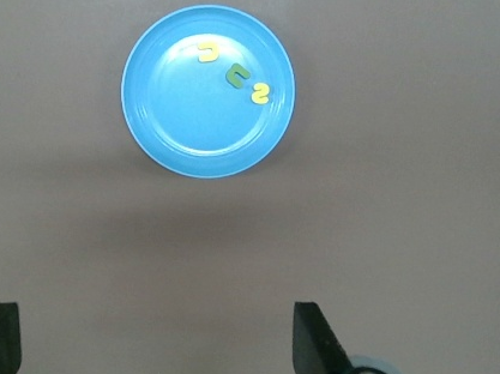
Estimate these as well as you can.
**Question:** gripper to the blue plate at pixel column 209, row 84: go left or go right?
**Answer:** Right.

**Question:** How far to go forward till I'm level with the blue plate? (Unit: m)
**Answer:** 0.390 m.

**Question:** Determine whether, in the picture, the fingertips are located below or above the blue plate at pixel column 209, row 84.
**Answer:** Below.

